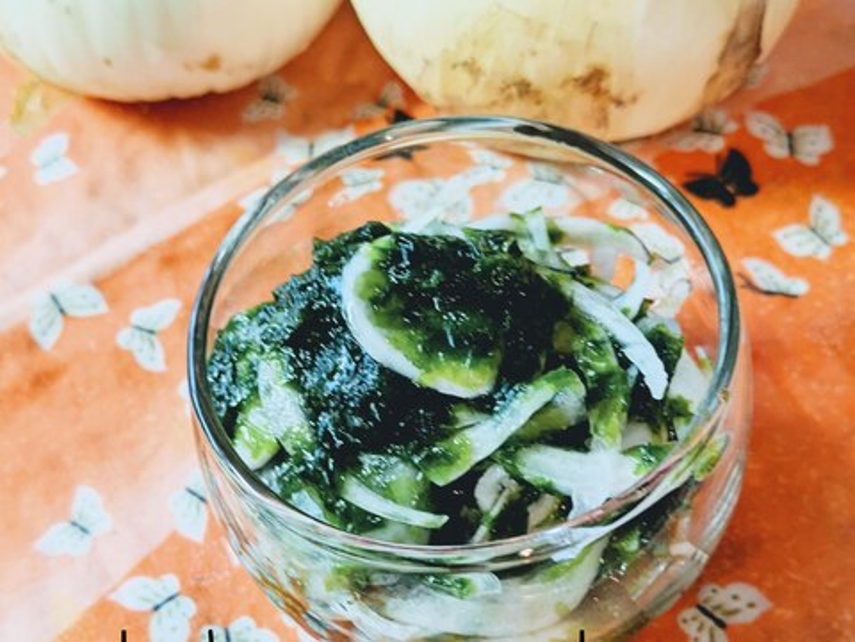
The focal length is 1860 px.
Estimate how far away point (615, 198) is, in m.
0.308
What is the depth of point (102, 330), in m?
0.331
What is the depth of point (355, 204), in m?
0.321
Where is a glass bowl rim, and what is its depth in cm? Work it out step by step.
Position in the image: (423, 138)
Opposite edges: (187, 368), (727, 277)
Size in pixels = sqrt((727 - 187)^2 + (368 - 277)^2) = 548 px
Physical size ≈ 8.4 cm
Distance = focal length * physical size / size in pixels = 1860 * 8.4 / 548 = 28.5 cm
